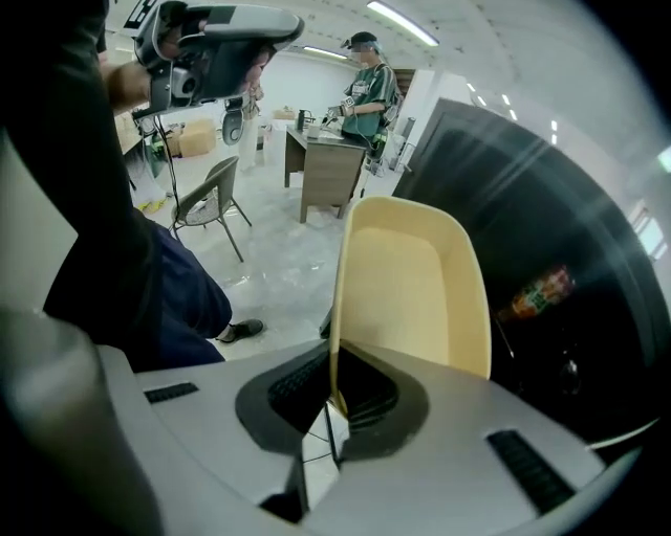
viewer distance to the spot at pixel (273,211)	5 feet
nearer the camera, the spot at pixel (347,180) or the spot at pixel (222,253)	the spot at pixel (222,253)
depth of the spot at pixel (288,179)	6 feet
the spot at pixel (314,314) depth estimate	3 feet
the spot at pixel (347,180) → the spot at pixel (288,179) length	3 feet
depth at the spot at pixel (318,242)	4 feet
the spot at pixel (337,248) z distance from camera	4 feet
